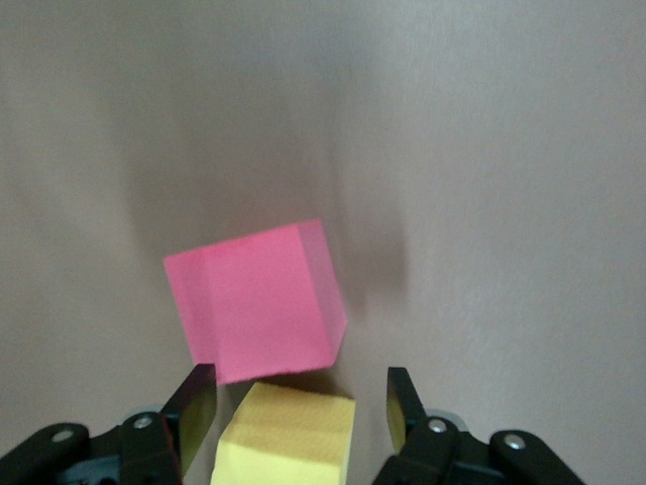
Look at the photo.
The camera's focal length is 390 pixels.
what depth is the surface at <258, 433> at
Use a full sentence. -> The depth of the surface at <258, 433> is 174 millimeters.
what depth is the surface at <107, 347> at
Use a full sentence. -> The depth of the surface at <107, 347> is 239 millimeters.
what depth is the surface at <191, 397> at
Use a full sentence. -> The depth of the surface at <191, 397> is 127 millimeters.
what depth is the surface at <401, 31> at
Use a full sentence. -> The depth of the surface at <401, 31> is 194 millimeters.
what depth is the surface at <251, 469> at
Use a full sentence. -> The depth of the surface at <251, 469> is 163 millimeters.
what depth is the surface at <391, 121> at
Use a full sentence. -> The depth of the surface at <391, 121> is 200 millimeters.
